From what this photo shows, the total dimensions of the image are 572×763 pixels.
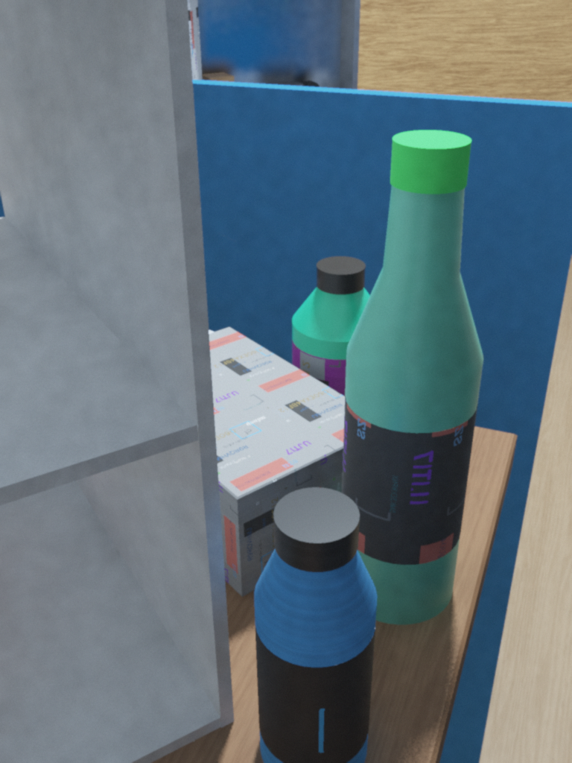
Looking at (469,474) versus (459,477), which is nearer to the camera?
(459,477)

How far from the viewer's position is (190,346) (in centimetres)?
25.2

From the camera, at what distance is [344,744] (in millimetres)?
307

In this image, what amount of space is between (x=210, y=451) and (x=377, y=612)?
0.548ft

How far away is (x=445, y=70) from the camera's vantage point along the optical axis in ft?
12.016

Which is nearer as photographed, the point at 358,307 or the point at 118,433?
the point at 118,433

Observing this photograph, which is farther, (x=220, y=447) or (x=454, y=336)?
(x=220, y=447)

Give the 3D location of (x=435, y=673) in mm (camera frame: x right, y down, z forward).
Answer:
(70, 136, 370)

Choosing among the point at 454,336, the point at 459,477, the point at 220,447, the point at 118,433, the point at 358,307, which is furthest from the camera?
the point at 358,307

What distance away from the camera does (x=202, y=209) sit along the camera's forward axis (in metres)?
0.864

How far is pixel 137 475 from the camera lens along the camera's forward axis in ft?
1.164

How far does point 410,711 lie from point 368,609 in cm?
9.8

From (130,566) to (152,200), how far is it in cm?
23.4

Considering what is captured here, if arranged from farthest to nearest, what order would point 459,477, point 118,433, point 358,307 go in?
1. point 358,307
2. point 459,477
3. point 118,433

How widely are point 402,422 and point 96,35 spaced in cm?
18.8

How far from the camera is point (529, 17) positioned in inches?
140.92

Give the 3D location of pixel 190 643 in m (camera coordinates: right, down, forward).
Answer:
(-0.043, 0.117, 0.353)

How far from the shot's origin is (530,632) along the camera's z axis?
4.937ft

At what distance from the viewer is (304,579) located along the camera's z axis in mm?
272

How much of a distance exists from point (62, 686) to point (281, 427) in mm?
167

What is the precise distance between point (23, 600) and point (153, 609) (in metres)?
0.068

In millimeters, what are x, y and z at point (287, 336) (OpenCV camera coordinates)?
(1, -51, 902)

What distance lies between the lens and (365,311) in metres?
0.341
